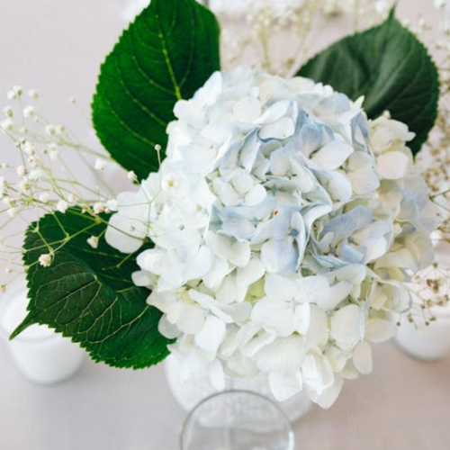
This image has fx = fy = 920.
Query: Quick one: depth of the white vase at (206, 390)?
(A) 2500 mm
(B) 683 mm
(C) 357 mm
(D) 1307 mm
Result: (B)
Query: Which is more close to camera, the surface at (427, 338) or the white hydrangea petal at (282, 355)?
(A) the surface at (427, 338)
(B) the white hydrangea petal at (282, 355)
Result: (B)
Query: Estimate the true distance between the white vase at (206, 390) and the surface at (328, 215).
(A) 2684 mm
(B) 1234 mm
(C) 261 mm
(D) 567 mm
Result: (C)
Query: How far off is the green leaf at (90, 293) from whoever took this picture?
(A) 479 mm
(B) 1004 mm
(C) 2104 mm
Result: (A)
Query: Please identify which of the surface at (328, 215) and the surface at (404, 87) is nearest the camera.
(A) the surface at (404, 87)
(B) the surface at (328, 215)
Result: (B)
